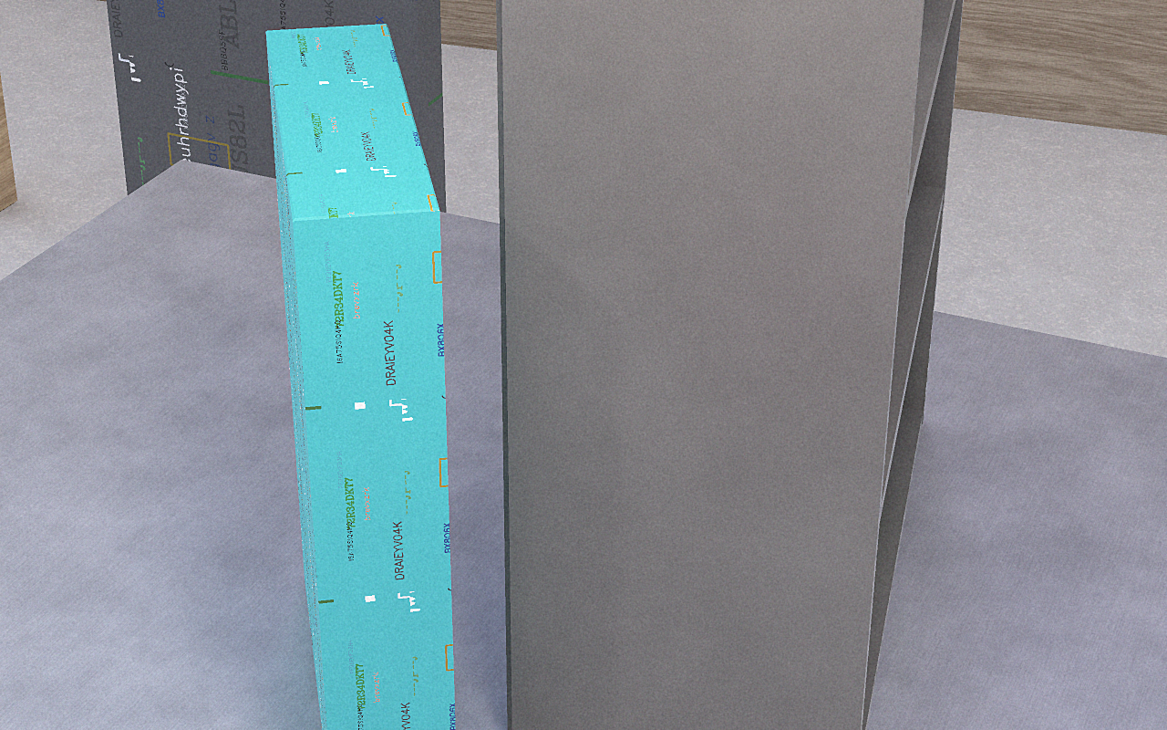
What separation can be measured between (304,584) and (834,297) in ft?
1.257

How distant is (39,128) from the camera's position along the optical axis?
379.9cm

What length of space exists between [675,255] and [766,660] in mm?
193

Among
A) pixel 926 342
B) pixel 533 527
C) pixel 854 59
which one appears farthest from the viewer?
pixel 926 342

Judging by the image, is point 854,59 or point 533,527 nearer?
point 854,59

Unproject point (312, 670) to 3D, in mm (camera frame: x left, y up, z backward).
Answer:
(130, -146, -1041)

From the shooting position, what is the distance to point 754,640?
0.923m

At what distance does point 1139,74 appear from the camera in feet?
12.337

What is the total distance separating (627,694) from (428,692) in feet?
0.313

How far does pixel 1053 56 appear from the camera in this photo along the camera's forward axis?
12.446 ft

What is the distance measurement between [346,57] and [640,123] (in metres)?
0.173

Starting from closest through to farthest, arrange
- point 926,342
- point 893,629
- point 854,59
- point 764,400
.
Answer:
1. point 854,59
2. point 764,400
3. point 893,629
4. point 926,342

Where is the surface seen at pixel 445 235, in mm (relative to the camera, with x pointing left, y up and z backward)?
(93, 87, -1455)

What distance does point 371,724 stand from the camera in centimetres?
91.3

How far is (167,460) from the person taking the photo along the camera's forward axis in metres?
1.206

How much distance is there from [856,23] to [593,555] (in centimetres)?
26.4

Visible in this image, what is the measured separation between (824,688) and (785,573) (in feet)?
0.196

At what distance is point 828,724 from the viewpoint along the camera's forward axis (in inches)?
36.85

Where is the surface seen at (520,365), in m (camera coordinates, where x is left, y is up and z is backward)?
(0.026, 0.000, -0.883)

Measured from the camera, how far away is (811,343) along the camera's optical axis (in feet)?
2.783

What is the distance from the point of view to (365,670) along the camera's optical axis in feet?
2.947

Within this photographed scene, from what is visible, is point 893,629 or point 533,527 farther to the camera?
point 893,629
